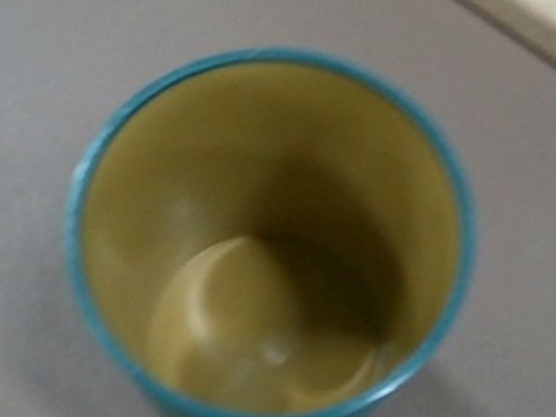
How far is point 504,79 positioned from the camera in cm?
28.9

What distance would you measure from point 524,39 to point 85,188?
200mm

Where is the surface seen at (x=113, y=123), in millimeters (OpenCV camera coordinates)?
(-34, -18, 163)

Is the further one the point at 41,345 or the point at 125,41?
the point at 125,41

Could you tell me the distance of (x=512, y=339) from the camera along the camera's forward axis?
245 mm

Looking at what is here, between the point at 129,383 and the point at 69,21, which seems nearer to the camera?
the point at 129,383

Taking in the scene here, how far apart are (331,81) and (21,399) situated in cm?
13.7

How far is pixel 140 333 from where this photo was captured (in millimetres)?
225

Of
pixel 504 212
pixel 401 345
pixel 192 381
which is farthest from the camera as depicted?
pixel 504 212

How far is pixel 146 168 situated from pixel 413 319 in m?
0.074

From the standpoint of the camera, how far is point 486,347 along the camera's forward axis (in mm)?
244

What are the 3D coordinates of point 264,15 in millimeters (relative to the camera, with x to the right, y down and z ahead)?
(-5, -73, 299)

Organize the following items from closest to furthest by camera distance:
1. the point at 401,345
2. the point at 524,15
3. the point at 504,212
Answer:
the point at 401,345, the point at 504,212, the point at 524,15

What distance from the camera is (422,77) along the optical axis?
0.289 m

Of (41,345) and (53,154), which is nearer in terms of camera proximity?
(41,345)

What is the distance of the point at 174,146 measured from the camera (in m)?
0.188

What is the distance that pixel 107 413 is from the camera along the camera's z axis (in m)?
0.232

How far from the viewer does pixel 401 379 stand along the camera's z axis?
142 millimetres

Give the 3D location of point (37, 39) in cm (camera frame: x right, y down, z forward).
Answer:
(-8.9, -6.3, 29.2)

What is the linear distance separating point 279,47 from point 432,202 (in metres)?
0.135

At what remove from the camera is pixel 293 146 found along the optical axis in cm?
20.3

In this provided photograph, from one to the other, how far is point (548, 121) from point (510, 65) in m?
0.027

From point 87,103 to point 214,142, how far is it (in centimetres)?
10.0
